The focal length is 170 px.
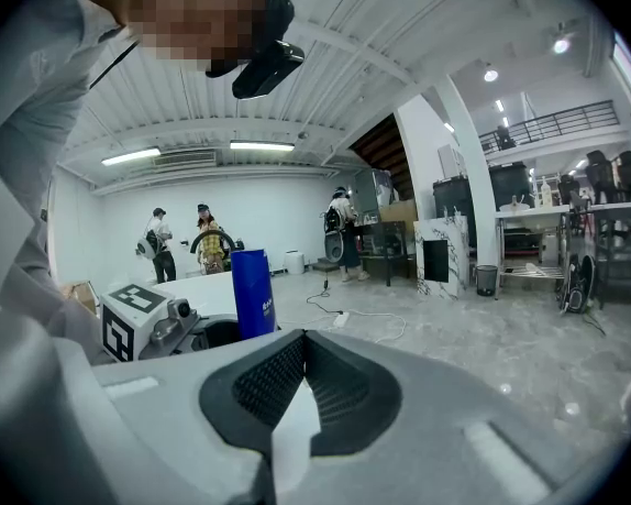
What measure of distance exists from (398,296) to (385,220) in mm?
1274

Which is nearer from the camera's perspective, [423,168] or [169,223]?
[423,168]

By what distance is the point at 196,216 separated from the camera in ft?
10.185

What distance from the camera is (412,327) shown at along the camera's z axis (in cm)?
109.6

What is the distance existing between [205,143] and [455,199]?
410.0cm

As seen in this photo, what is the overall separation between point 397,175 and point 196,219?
468.3 centimetres

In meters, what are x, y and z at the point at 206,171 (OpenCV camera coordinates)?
(-2.212, -1.659, 2.776)

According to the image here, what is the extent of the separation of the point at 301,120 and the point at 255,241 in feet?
8.745

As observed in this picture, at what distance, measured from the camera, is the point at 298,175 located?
13.481ft

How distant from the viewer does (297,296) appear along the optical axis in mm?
2201

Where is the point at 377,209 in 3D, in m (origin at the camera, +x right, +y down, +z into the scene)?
(1.059, -0.726, 2.690)

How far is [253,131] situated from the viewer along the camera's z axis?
2.447 meters

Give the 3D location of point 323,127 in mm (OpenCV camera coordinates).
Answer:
(174, -2332, 2649)

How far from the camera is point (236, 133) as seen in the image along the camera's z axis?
7.870ft

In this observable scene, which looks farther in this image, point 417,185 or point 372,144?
point 372,144

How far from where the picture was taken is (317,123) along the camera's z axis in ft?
8.376

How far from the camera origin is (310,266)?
4078 millimetres

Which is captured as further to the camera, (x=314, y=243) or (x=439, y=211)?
(x=314, y=243)

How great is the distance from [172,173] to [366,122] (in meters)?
3.783

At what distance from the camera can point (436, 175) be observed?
2.321m

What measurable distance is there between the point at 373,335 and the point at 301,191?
381.6 cm

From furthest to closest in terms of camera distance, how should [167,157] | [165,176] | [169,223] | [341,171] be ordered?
[341,171]
[169,223]
[165,176]
[167,157]

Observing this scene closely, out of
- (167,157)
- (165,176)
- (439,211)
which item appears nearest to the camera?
(439,211)
